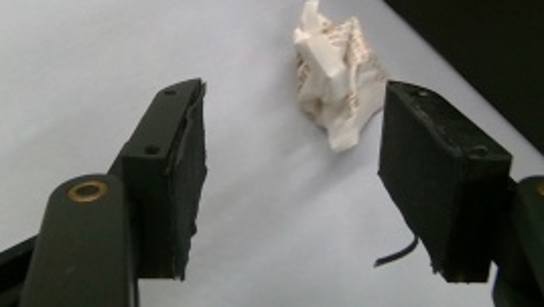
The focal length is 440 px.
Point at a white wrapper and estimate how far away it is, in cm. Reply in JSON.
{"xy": [340, 74], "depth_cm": 13.4}
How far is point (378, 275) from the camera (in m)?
0.138
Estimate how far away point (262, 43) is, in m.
0.169
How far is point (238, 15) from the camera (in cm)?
17.3
